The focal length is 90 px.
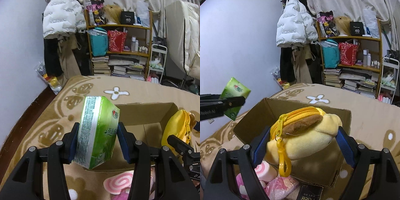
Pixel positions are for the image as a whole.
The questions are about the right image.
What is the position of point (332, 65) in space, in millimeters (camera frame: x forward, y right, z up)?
(959, 361, 379)

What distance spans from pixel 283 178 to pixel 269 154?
141 millimetres

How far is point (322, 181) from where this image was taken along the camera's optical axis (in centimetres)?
14.5

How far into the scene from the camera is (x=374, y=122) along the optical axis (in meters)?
0.243

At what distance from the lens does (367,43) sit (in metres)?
0.742

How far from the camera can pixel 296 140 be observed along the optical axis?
0.292 ft

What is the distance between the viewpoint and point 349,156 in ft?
0.208

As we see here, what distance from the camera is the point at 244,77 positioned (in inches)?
40.04

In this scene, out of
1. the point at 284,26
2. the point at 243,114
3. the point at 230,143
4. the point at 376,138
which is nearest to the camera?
the point at 376,138

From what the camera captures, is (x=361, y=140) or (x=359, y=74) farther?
(x=359, y=74)

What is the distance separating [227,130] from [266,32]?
123.1 cm

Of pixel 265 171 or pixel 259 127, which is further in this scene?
pixel 259 127

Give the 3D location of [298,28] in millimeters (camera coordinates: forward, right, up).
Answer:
(710, -19, 671)

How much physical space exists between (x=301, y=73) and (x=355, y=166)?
1.181 m

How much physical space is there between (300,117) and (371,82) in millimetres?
1075

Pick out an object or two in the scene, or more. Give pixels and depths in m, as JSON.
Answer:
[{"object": "yellow plush pouch", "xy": [304, 136], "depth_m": 0.091}]

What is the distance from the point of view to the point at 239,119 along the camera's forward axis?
41.3cm

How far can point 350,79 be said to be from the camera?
95.1 centimetres
